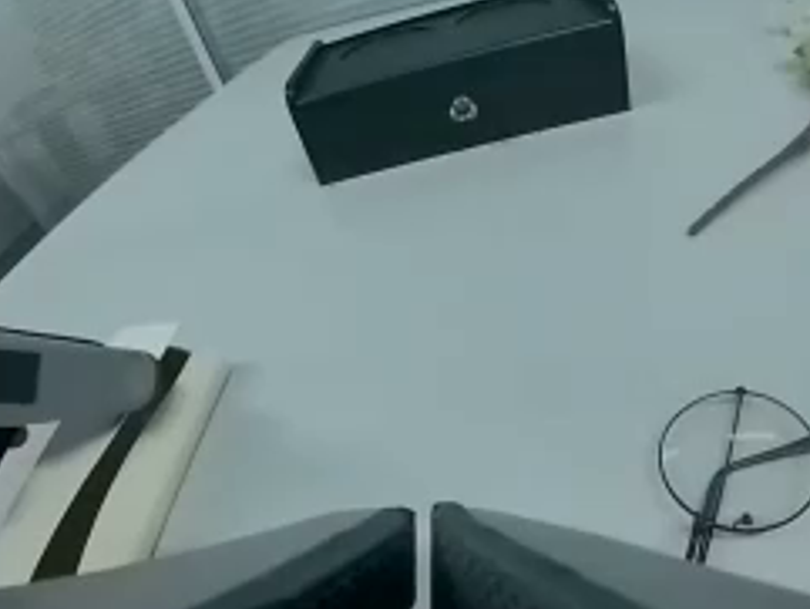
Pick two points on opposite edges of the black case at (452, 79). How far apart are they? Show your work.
Real size: about 24.3 cm
Edge pixels: (294, 118), (624, 37)
Size in pixels = sqrt((624 - 294)^2 + (118 - 37)^2) = 340 px
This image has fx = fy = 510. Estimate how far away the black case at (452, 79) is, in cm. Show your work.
Depth = focal length * real size / size in pixels = 510 * 24.3 / 340 = 36.5 cm
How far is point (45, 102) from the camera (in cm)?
124.7
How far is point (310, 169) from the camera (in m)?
0.429
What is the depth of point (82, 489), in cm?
18.4
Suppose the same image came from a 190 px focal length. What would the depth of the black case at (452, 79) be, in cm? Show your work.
Depth = focal length * real size / size in pixels = 190 * 24.3 / 340 = 13.6 cm
